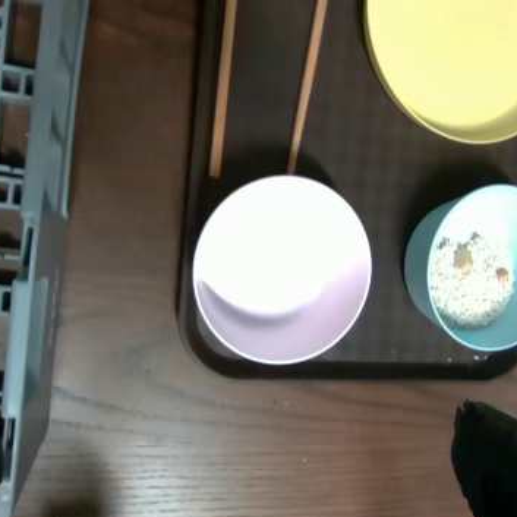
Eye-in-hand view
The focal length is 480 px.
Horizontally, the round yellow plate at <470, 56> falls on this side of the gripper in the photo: right
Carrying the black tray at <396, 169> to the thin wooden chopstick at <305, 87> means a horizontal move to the left in the frame.
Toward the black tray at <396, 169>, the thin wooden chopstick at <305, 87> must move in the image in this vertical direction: down.
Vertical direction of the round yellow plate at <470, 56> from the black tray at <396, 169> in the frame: up
